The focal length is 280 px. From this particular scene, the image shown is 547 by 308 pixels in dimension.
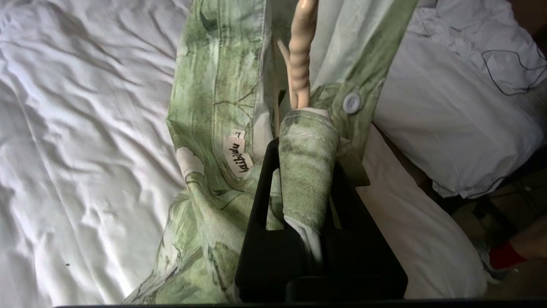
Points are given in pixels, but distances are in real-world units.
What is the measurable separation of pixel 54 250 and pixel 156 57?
1.130 feet

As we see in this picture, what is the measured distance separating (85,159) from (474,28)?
1403mm

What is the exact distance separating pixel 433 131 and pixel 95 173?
105.3 cm

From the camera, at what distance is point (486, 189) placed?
38.75 inches

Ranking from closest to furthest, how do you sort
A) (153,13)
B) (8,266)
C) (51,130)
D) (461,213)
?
1. (8,266)
2. (51,130)
3. (153,13)
4. (461,213)

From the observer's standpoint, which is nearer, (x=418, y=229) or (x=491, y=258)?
(x=418, y=229)

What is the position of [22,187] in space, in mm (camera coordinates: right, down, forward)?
(-292, 39, 325)

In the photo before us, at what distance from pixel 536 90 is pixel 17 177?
1.47m

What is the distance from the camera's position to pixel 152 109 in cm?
44.0

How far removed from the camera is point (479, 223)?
56.30 inches

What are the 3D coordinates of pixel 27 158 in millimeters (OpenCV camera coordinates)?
(-302, 5, 343)

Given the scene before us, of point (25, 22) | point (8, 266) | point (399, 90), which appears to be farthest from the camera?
point (399, 90)

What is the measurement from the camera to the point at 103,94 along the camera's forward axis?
42.5 cm

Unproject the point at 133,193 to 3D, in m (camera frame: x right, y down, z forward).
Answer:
(-0.181, 0.051, 0.362)

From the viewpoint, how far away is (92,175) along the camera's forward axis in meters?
0.36

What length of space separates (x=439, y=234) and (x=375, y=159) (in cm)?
17.3

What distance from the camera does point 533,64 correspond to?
102.6 centimetres

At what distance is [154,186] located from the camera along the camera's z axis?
1.235 ft

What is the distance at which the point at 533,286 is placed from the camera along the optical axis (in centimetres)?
119.0

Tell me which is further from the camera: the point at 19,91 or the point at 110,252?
the point at 19,91

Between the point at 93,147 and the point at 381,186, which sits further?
the point at 381,186

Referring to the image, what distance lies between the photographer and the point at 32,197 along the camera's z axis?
0.32 meters

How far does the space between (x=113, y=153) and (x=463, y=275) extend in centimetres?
59.1
